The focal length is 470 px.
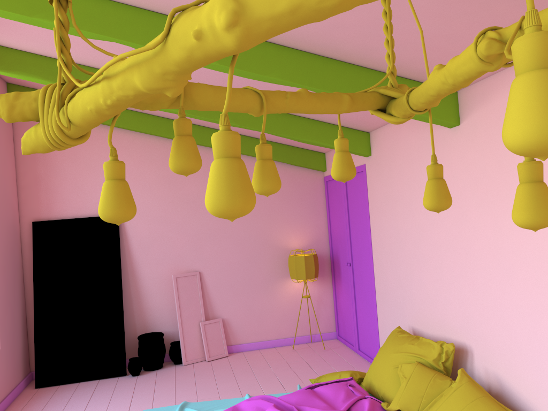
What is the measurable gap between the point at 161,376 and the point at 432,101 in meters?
5.77

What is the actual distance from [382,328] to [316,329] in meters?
1.86

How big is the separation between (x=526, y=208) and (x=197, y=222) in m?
6.22

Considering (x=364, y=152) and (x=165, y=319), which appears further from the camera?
(x=165, y=319)

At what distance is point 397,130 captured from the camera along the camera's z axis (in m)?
5.01

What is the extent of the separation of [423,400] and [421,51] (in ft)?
8.66

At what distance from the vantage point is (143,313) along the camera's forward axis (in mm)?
6936

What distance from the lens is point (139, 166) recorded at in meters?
6.97

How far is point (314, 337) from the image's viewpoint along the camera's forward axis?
7420 mm

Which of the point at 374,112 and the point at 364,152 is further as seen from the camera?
the point at 364,152

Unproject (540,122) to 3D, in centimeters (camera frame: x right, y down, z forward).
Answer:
(36, -12, 63)

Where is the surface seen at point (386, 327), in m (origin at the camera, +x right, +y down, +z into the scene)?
(1.34, 1.39, 5.66)

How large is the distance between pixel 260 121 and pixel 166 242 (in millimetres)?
2605

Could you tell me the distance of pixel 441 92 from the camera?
1.46 metres

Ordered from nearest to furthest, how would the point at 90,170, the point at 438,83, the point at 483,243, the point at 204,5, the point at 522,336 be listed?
the point at 204,5
the point at 438,83
the point at 522,336
the point at 483,243
the point at 90,170

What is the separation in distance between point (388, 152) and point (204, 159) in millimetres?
2999

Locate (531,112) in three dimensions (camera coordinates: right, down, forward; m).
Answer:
(0.35, -0.13, 0.64)

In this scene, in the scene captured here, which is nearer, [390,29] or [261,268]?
[390,29]

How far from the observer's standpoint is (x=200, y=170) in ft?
23.5

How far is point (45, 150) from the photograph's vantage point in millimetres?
1467

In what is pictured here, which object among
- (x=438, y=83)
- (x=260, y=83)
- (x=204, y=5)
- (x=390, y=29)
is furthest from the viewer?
(x=260, y=83)

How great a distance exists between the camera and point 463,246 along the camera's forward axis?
4.00 metres

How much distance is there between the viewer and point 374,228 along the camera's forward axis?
5.79 m
